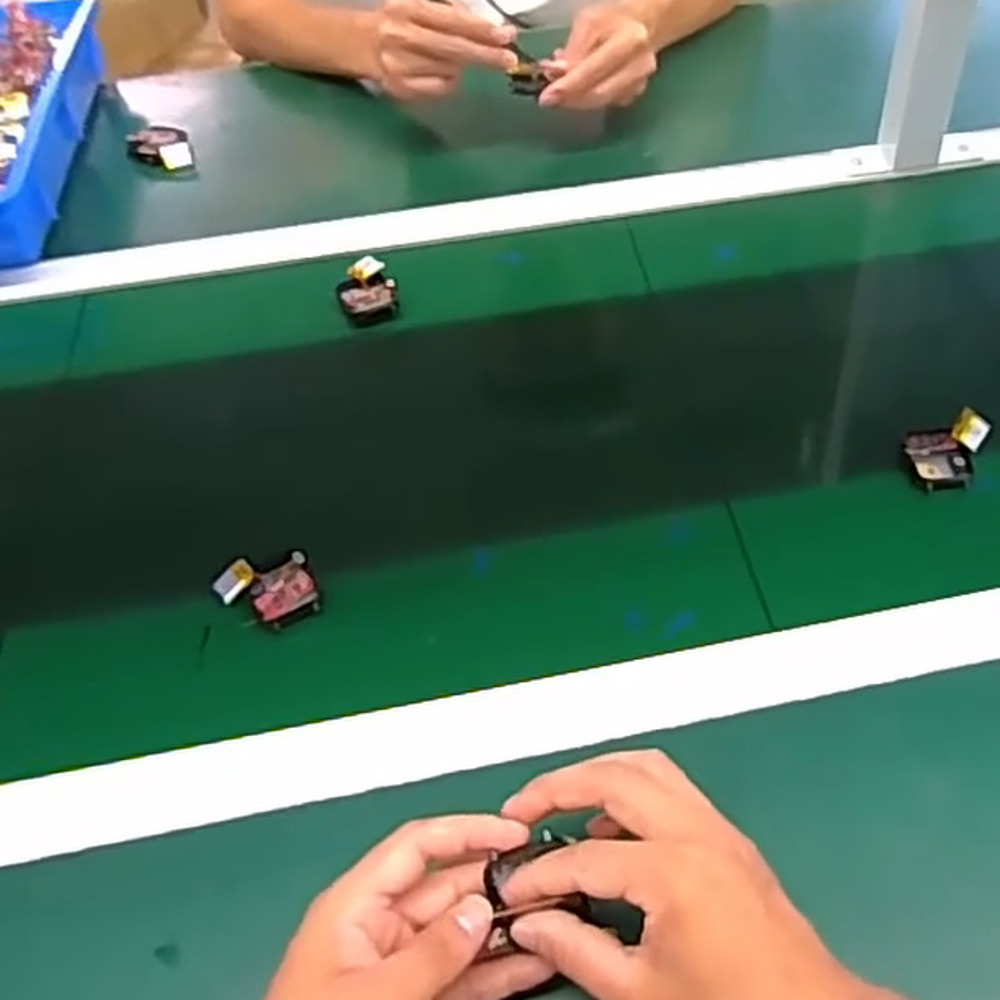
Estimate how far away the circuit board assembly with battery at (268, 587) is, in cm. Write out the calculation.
Opposite edges: (211, 589), (319, 589)
True size ≈ 6.0 cm
Size in the image = 319 - 211 = 108 px
Focal length ≈ 1000 px
Depth = focal length × true size / size in the image = 1000 × 6.0 / 108 = 55.6 cm
